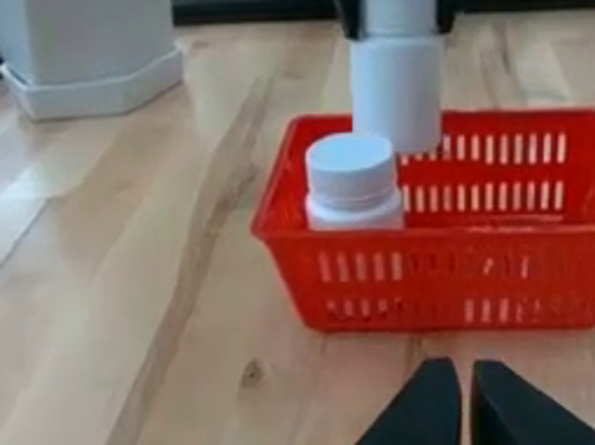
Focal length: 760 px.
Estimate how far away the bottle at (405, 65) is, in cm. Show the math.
True size ~ 3.7 cm
Edges: (351, 65), (439, 65)
Size in pixels = 439 - 351 = 88 px
Distance from the camera = focal length * true size / size in pixels = 760 * 3.7 / 88 = 32.0 cm
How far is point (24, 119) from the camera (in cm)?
53.9
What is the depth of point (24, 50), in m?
0.51
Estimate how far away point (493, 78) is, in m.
0.57
